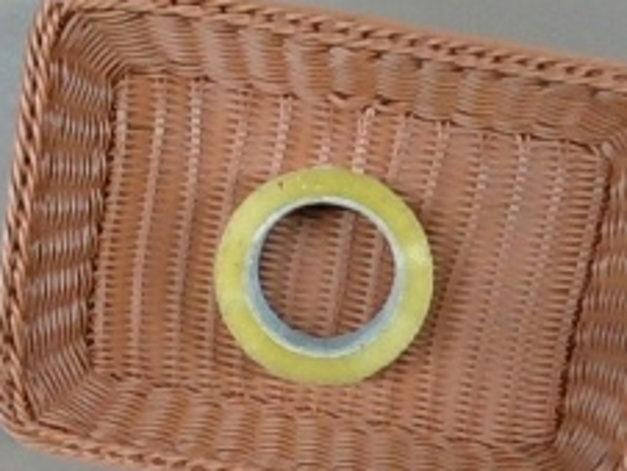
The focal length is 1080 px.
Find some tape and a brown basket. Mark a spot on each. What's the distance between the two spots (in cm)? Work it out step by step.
Tape: at (289, 353), depth ≈ 58.7 cm
Brown basket: at (550, 170), depth ≈ 59.0 cm
Gap in the image plane ≈ 17.5 cm
Depth gap = 59.0 - 58.7 = 0.3 cm
Total distance = √(gap in the image plane² + depth gap²) = √(17.5² + 0.3²) = 17.5 cm
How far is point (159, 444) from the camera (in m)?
0.58
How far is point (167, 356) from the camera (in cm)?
61.8
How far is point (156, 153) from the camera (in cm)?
59.8
